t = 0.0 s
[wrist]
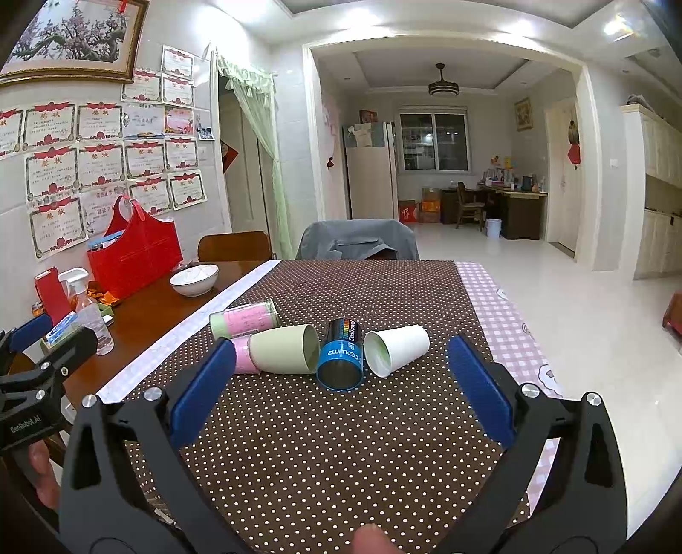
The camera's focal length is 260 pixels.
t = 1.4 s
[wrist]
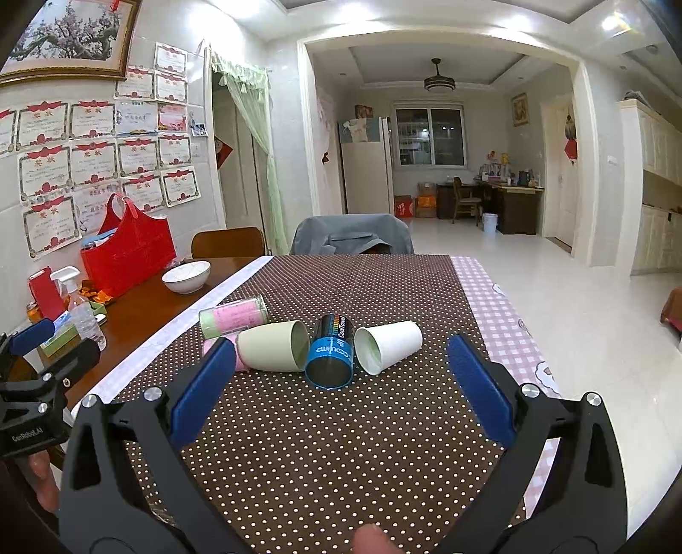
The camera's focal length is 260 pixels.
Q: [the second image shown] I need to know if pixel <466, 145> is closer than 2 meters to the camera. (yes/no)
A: No.
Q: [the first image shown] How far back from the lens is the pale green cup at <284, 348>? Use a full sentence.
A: The pale green cup at <284, 348> lies at roughly 0.357 meters from the camera.
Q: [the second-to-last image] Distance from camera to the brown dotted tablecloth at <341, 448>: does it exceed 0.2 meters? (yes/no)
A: Yes.
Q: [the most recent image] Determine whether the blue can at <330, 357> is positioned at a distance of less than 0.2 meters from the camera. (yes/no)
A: No.
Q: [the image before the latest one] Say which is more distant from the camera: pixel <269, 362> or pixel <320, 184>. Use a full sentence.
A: Of pixel <269, 362> and pixel <320, 184>, the camera is farther from pixel <320, 184>.
